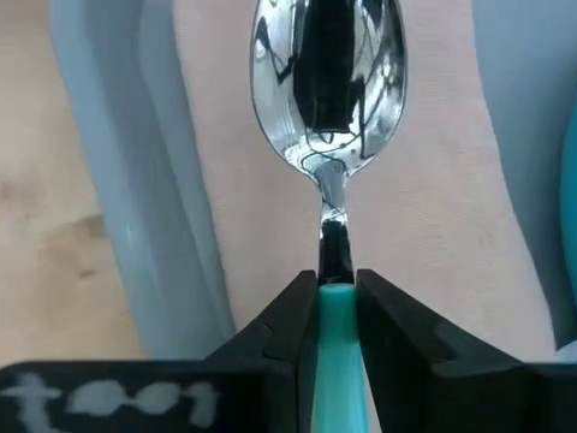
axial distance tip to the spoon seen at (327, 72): 0.006 m.
